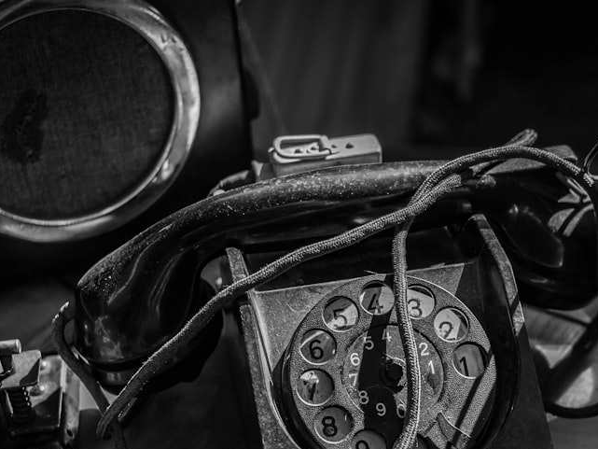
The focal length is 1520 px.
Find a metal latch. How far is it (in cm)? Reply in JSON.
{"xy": [321, 152], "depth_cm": 74.5}
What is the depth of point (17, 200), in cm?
77.0
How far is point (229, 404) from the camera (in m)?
0.756
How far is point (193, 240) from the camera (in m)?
0.685
